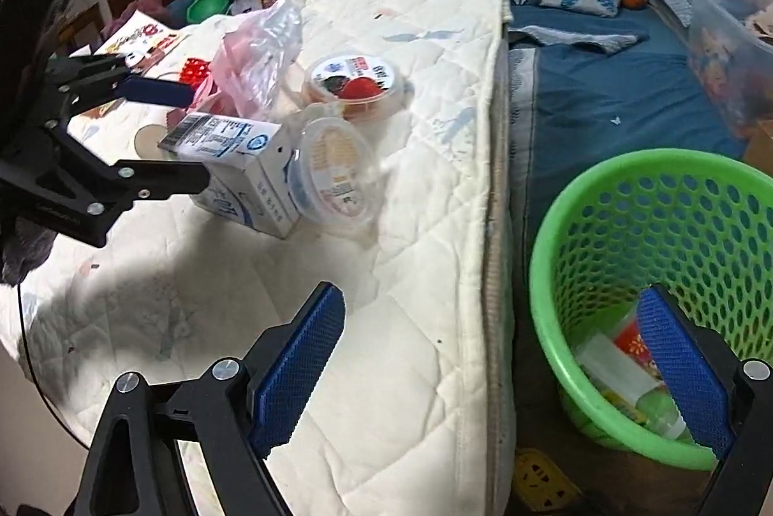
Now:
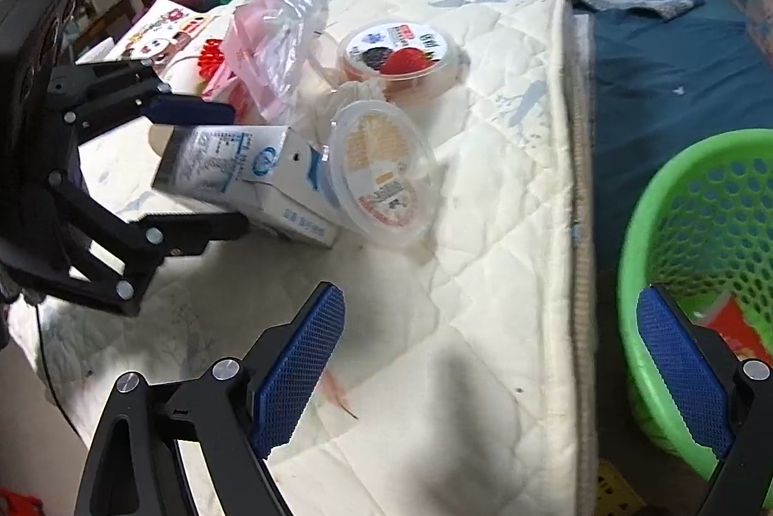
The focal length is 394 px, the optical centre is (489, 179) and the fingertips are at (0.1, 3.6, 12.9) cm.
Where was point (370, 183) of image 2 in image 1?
[329, 181]
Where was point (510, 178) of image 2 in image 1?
[439, 184]
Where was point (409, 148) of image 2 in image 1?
[359, 158]
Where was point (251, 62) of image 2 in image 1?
[237, 80]
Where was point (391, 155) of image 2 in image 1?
[345, 162]
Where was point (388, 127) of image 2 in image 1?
[343, 140]
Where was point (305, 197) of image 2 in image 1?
[278, 185]
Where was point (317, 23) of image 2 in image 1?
[294, 52]
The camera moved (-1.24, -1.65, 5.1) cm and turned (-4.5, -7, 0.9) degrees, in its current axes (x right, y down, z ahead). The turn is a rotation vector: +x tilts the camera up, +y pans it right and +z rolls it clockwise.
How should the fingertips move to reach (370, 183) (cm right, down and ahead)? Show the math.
Same point in image 1: (329, 181)
Lens distortion: small
With the camera's turn undone = (329, 181) rotated by (4.5, 7, -0.9) degrees = (382, 153)
Disparity in y = 153 - 183 = -30 px
Pixels from centre = 153 - 179 = -26 px
Depth = (focal length · move down - pixels from centre · move ahead) / disparity = (394 · (-1.65) - (-26) · 5.1) / (-30) = (-650.1 - (-132.6)) / (-30) = -517.5 / (-30) = 17.2 cm
Right of the camera ≈ -5.4 cm
Down from the camera ≈ 0.2 cm
Offset = (right, down, depth) - fingertips = (-5.4, 0.2, 17.2) - (0.1, 3.6, 12.9) = (-5.5, -3.4, 4.3) cm
Is that point where the fingertips would close? no
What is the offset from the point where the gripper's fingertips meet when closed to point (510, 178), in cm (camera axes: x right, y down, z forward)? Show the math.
Same point in image 1: (439, 184)
Lens distortion: small
With the camera's turn undone = (439, 184) rotated by (4.5, 7, -0.9) degrees = (487, 153)
Disparity in y = 153 - 178 = -25 px
Pixels from centre = 153 - 179 = -26 px
Depth = (focal length · move down - pixels from centre · move ahead) / disparity = (394 · (-1.65) - (-26) · 5.1) / (-25) = (-650.1 - (-132.6)) / (-25) = -517.5 / (-25) = 20.7 cm
Right of the camera = (x - centre x) · depth / focal length = (510 - 489) · 20.7 / 394 = 1.1 cm
Down from the camera = (y - centre y) · depth / focal length = (178 - 179) · 20.7 / 394 = -0.1 cm
Offset = (right, down, depth) - fingertips = (1.1, -0.1, 20.7) - (0.1, 3.6, 12.9) = (1.0, -3.7, 7.8) cm
Is that point where the fingertips would close? no
